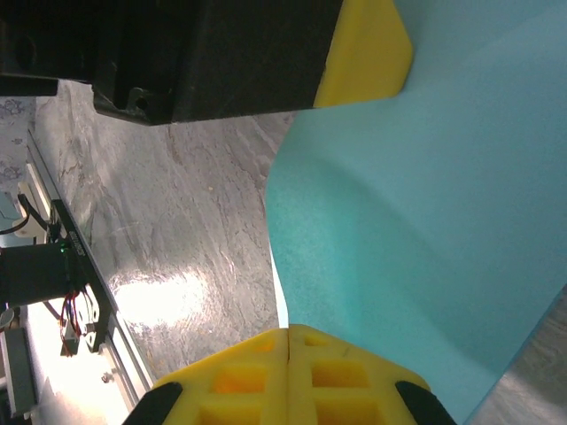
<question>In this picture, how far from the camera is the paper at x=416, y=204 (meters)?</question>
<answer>0.109 meters</answer>
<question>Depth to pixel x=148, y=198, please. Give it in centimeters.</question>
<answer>25.1 centimeters</answer>
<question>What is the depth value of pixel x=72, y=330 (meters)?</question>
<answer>0.386 meters</answer>
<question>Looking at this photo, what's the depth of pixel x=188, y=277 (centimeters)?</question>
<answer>21.7 centimeters</answer>
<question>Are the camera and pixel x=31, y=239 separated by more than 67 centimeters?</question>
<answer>no</answer>
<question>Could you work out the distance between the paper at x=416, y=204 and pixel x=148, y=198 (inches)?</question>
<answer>7.9 inches</answer>
